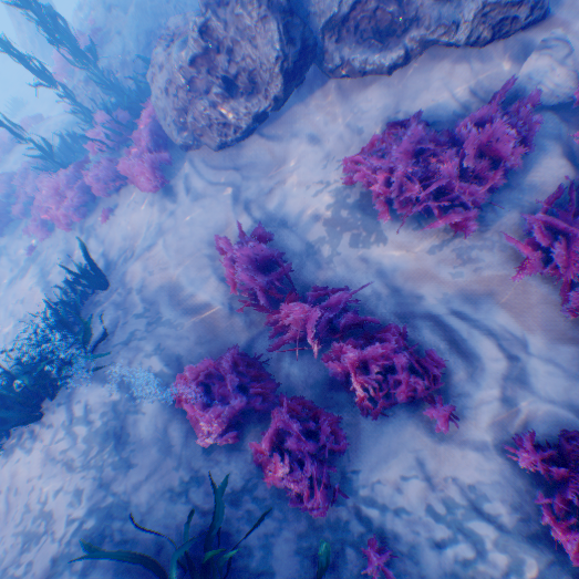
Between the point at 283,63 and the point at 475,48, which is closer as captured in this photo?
the point at 475,48

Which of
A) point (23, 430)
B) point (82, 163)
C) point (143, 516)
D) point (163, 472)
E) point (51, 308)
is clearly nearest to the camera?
point (143, 516)

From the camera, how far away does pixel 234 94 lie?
688 centimetres

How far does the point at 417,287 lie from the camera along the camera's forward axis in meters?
4.74

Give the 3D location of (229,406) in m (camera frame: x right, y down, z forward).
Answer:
(-0.76, 1.52, 4.51)

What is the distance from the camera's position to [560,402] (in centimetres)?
351

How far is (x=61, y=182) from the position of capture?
32.8 ft

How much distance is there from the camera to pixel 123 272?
762cm

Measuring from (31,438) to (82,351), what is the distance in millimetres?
1584

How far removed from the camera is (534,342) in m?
3.88

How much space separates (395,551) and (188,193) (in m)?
7.07

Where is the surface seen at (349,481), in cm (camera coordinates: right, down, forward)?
(69, 220, 388)

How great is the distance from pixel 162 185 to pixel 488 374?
742 cm

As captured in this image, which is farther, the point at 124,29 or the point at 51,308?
the point at 124,29

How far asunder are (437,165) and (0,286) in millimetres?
13405

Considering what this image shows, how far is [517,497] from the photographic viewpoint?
3.21 metres

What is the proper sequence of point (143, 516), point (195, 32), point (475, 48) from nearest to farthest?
point (143, 516)
point (475, 48)
point (195, 32)

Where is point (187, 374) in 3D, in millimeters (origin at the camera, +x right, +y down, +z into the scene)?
(-1402, 1200, 4953)

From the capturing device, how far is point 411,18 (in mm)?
5592

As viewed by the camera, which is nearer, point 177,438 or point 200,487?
point 200,487

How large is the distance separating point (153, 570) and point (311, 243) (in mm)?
4601

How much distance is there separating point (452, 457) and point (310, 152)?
215 inches

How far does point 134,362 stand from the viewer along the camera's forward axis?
5.73 m
